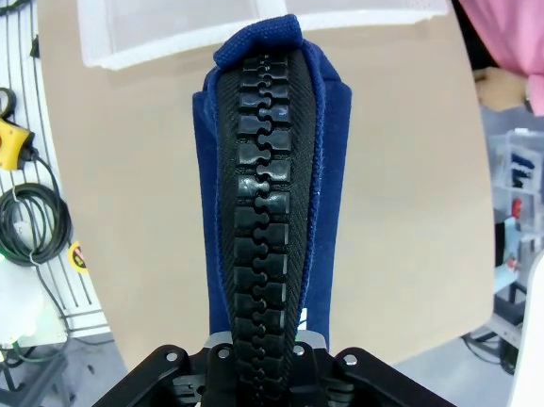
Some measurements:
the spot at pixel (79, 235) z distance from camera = 396 millimetres
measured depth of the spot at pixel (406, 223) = 447 millimetres
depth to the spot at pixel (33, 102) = 484 millimetres
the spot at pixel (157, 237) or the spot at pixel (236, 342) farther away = the spot at pixel (157, 237)
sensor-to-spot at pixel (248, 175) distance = 77 millimetres
